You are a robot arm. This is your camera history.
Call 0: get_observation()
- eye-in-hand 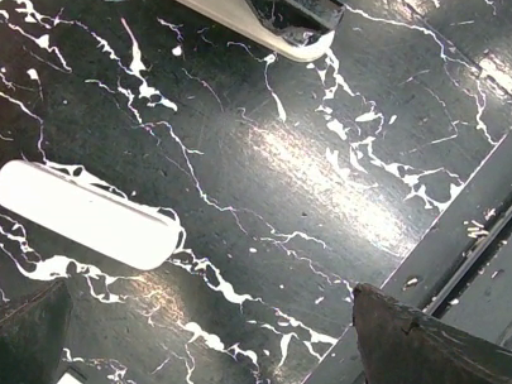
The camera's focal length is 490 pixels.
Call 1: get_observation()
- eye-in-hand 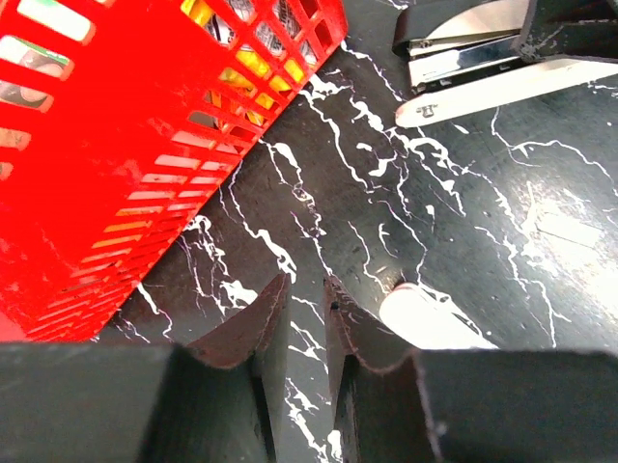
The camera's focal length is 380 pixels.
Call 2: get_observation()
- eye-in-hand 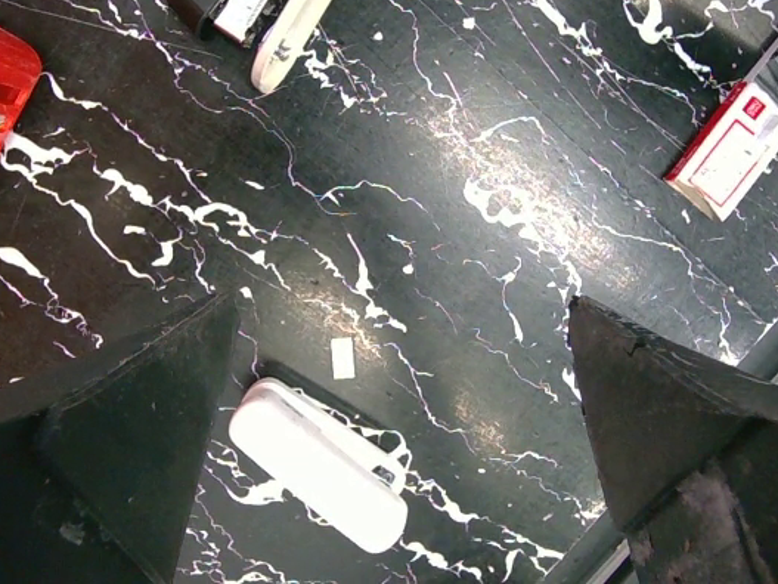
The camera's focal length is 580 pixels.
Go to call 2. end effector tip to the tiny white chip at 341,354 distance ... 7.4 inches
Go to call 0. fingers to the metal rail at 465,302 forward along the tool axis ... 3.6 inches
